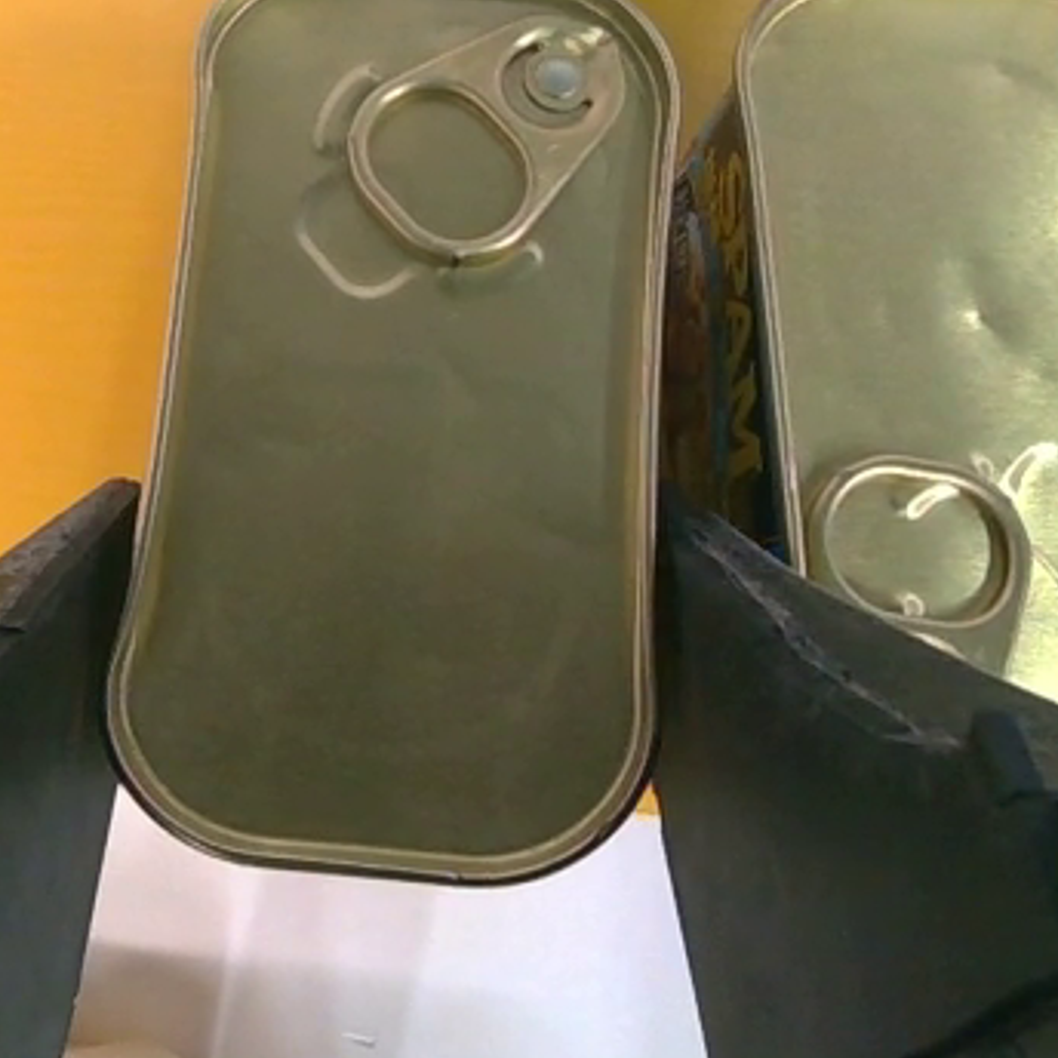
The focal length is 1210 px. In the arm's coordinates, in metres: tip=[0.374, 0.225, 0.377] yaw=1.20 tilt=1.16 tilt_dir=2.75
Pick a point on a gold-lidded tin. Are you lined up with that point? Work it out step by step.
Gold-lidded tin: at (379, 672)
Spot straight below the gripper: (385, 501)
Error right in the image ≈ -0.002 m
Error up in the image ≈ -0.021 m
Image right, in the arm's axes = (cos(yaw), sin(yaw)) = (cos(1.20), sin(1.20)) = (0.362, 0.932)
Image up, in the arm's axes = (-sin(yaw), cos(yaw)) = (-0.932, 0.362)
Move = error right × image right + error up × image up = -0.002 × (0.362, 0.932) + (-0.021) × (-0.932, 0.362) = (0.019, -0.009) m
New position = tip + move = (0.374, 0.225) + (0.019, -0.009) = (0.393, 0.216) m
Length of the move = √(0.019² + (-0.009)²) = 0.021 m
Lined up (within 0.02 m)? 0.021 ≥ 0.02, so no
